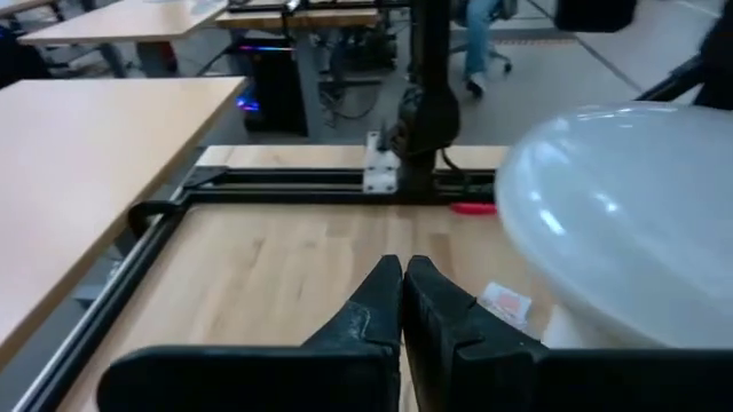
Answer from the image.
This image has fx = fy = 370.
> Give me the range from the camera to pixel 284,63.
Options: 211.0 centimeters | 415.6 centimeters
211.0 centimeters
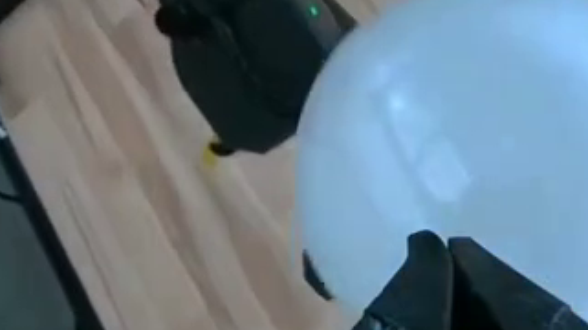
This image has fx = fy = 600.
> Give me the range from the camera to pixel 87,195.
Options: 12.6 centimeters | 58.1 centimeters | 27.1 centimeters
58.1 centimeters
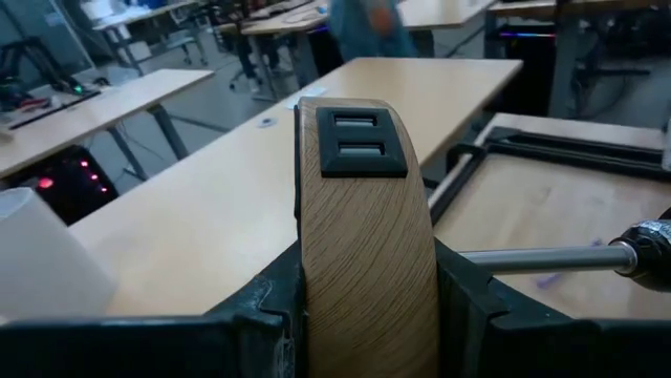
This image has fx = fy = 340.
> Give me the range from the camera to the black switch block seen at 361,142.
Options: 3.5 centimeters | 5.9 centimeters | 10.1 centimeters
10.1 centimeters
